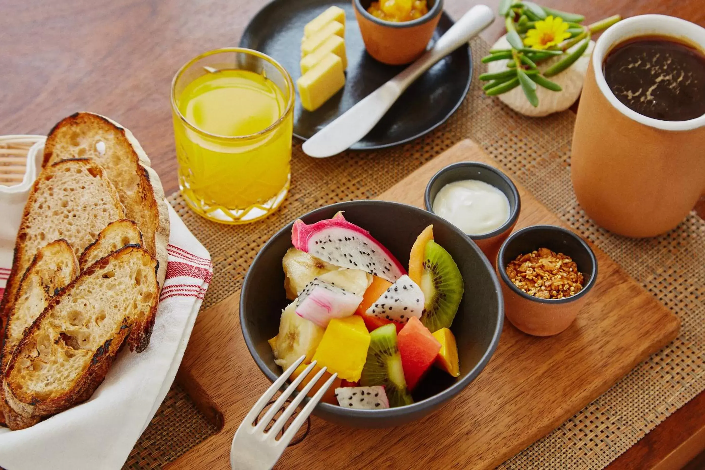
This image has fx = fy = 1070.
**Before the grasp: does the glass of orange juice at (233, 133) fit within a 12cm grip aperture?**
yes

**Before the grasp: does the black ceramic bowl at (398, 241) fit within a 20cm grip aperture?**
yes

**Work out how long the glass of orange juice at (233, 133) is. [cm] Number only.**
10.6

**From end to end, how long is the dragon fruit slice at (346, 246)? [cm] Number only.**
6.3

**Estimate depth: the black ceramic bowl at (398, 241). [cm] Number only.**
59.3

